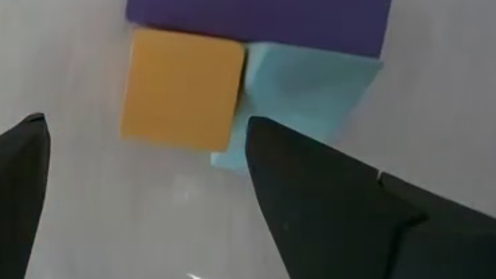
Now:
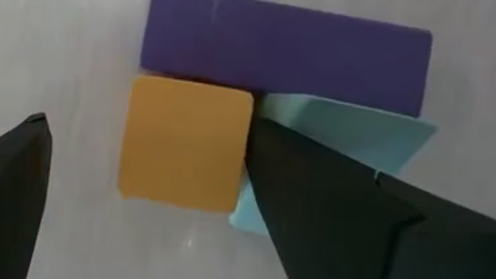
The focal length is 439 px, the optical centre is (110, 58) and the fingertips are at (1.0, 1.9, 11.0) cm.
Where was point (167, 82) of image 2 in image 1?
[163, 36]
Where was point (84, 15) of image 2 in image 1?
out of view
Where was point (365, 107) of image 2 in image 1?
[330, 51]
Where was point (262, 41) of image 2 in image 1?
out of view
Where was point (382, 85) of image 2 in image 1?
[349, 32]
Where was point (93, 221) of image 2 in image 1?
[96, 163]
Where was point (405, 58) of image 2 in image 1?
[367, 8]
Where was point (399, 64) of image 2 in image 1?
[362, 13]
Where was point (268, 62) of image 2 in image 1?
[244, 14]
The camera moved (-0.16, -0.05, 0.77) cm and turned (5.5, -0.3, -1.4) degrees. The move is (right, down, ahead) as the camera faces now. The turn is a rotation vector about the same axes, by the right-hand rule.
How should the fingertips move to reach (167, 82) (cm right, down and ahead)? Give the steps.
In image 1: (163, 36)
Lens distortion: small
Corrected for the turn = (163, 36) rotated by (-5.5, 0.3, 1.4) degrees = (165, 80)
Shift in x = 165 - 167 = -2 px, too small to triangulate
Depth by eye ~ 10.9 cm
Right of the camera = (x - centre x) * depth / focal length = (167 - 110) * 10.9 / 439 = 1.4 cm
Down from the camera = (y - centre y) * depth / focal length = (82 - 58) * 10.9 / 439 = 0.6 cm
Offset = (right, down, depth) - fingertips = (1.4, 0.6, 10.9) - (1.0, 1.9, 11.0) = (0.4, -1.3, -0.1) cm
Between the fingers? maybe
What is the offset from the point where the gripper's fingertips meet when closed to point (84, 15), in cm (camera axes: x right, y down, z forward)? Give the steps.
In image 1: out of view, so can't triangulate
Depth by eye ~ 14.2 cm
Right of the camera = (x - centre x) * depth / focal length = (84 - 110) * 14.2 / 439 = -0.8 cm
Down from the camera = (y - centre y) * depth / focal length = (15 - 58) * 14.2 / 439 = -1.4 cm
Offset = (right, down, depth) - fingertips = (-0.8, -1.4, 14.2) - (1.0, 1.9, 11.0) = (-1.8, -3.3, 3.2) cm
Between the fingers? no
